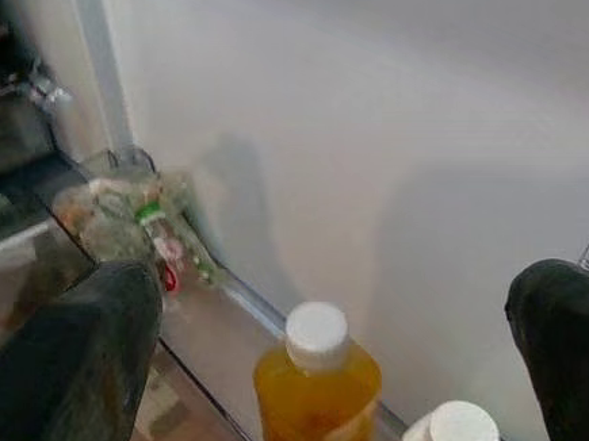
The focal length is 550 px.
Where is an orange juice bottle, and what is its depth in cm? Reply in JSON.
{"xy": [317, 399], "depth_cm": 27.8}
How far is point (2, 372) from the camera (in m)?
0.063
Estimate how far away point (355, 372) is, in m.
0.278
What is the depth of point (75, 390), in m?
0.064
